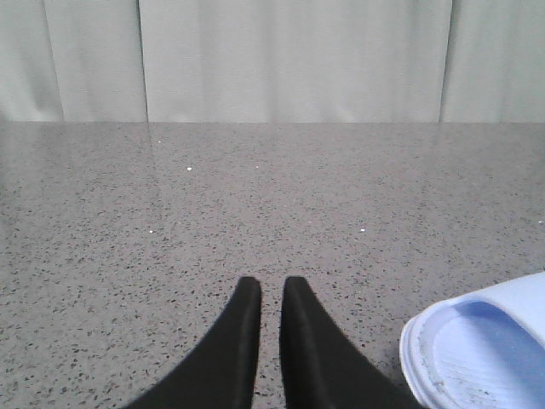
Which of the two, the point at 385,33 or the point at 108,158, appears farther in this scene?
the point at 385,33

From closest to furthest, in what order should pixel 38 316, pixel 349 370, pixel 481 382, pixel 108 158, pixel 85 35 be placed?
pixel 349 370 < pixel 481 382 < pixel 38 316 < pixel 108 158 < pixel 85 35

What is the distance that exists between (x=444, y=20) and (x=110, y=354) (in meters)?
0.58

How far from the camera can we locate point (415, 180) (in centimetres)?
42.4

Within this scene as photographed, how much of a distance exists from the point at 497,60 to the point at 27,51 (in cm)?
65.7

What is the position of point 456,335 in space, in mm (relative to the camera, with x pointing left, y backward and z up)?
(-87, -201, -70)

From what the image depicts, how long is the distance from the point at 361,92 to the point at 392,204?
0.958ft

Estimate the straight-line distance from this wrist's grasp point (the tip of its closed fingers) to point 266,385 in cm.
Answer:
9.9

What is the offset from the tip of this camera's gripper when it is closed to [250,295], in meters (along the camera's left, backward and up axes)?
(0.005, 0.017, 0.008)

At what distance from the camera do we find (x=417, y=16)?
0.58 m

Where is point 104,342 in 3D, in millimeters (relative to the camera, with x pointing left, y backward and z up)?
(87, -219, -80)

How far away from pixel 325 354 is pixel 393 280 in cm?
20.6

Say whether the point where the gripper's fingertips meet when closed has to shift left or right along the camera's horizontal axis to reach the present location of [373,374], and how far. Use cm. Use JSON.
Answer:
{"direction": "right", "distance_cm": 1.7}

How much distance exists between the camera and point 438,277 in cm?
27.4

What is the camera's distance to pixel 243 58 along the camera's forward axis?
58.7 centimetres

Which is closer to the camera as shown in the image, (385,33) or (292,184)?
(292,184)

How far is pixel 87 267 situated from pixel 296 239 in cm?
14.6

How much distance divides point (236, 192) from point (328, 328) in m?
0.31

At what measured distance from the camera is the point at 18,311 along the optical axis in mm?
240

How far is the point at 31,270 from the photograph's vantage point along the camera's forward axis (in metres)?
0.28

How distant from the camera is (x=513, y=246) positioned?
0.31 m

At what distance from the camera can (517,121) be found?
2.139 ft

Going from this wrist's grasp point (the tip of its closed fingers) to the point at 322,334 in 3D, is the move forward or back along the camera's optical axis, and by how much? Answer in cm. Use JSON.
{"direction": "back", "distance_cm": 3.2}

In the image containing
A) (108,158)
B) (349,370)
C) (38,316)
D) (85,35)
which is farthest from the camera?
(85,35)

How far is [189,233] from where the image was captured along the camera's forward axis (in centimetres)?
32.1

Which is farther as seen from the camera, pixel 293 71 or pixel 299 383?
pixel 293 71

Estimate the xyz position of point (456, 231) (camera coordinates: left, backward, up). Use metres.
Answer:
(-0.143, -0.329, -0.034)
